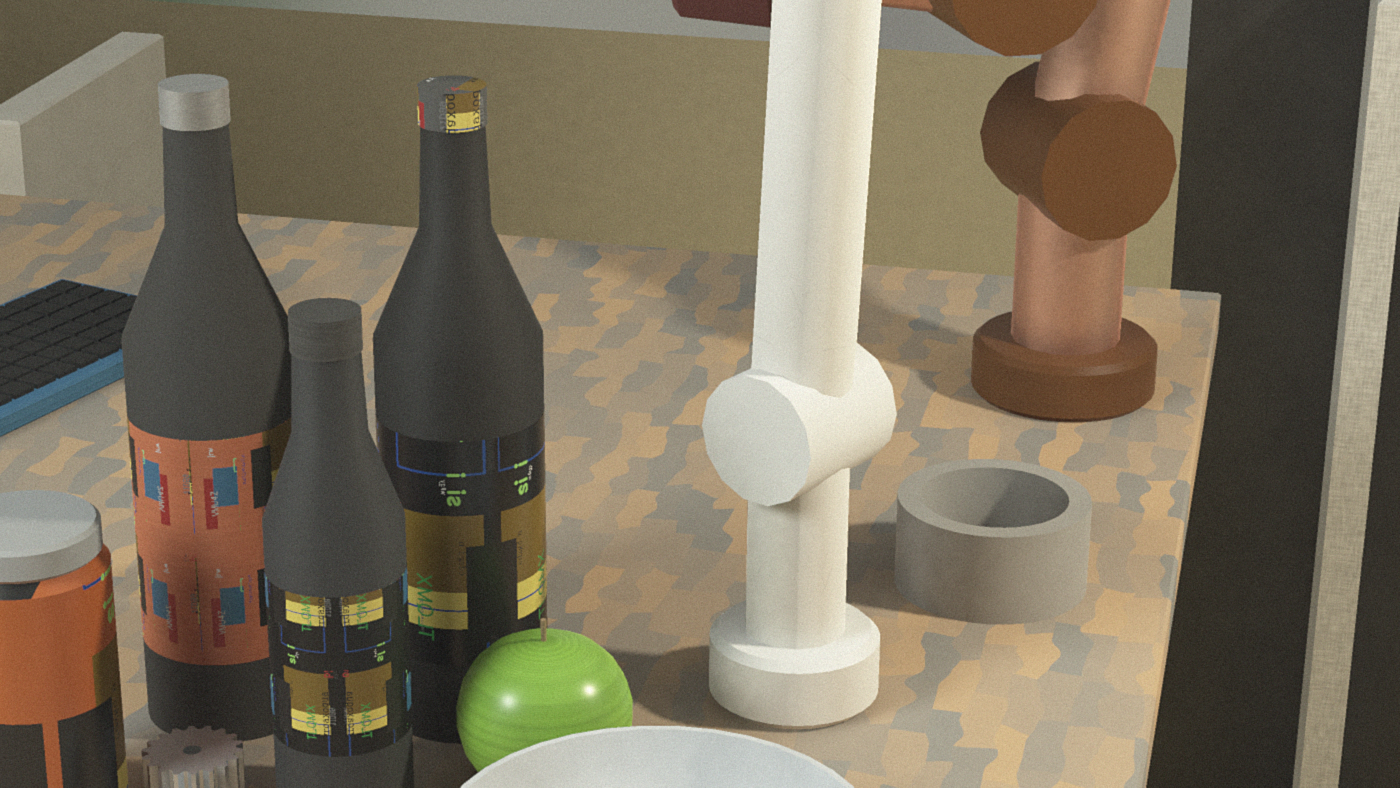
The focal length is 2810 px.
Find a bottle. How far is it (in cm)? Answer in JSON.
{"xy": [461, 415], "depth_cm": 122.7}
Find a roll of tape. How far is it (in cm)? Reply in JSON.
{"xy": [991, 557], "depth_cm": 139.2}
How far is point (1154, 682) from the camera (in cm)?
134.9
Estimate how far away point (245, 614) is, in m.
1.265
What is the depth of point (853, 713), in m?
1.306
